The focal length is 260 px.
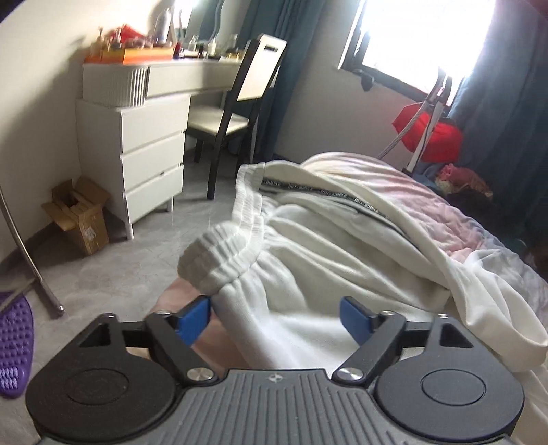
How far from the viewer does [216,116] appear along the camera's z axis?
53.16 inches

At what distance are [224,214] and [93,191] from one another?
0.71m

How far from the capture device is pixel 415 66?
1298 millimetres

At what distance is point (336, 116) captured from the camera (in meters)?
1.66

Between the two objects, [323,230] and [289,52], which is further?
[289,52]

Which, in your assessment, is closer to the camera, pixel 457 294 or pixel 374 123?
pixel 457 294

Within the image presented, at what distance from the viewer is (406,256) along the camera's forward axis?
13.79 inches

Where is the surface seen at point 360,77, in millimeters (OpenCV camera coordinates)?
(567, -1119, 1453)

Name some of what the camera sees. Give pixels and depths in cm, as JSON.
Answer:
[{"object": "red bag", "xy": [445, 141], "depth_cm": 109.8}, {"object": "cardboard box", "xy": [78, 215], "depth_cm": 80.3}, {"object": "pastel bedspread", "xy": [404, 181], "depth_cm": 61.3}]

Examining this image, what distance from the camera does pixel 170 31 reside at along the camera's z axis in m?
0.95

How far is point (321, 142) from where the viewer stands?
181.0 cm

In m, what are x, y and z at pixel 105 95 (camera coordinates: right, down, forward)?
(-0.643, -0.531, 0.674)

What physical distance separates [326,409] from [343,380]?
0.50 inches

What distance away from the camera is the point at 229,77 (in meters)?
1.09

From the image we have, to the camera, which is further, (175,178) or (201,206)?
(201,206)

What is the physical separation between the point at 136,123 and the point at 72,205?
550 millimetres

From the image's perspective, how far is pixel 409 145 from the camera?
4.008ft

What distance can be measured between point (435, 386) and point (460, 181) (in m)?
1.57
